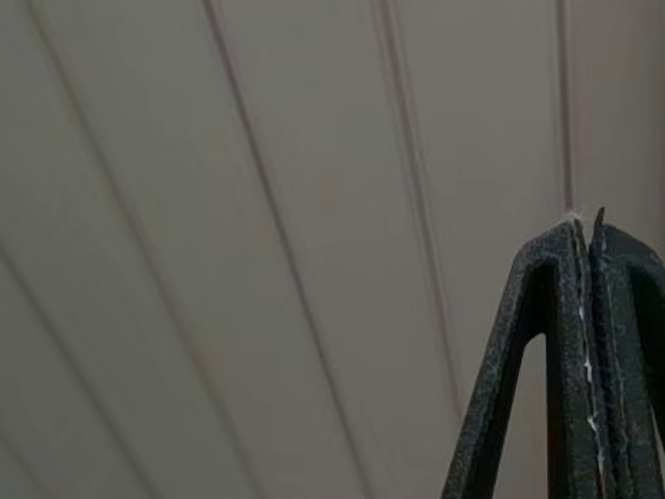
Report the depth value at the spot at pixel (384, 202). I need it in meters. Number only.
0.752
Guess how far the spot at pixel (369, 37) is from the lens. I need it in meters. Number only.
0.659
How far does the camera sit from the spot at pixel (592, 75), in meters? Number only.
0.648
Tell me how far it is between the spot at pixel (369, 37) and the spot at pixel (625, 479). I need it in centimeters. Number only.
59.8
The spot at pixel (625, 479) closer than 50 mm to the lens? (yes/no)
No
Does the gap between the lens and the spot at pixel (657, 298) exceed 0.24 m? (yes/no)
No
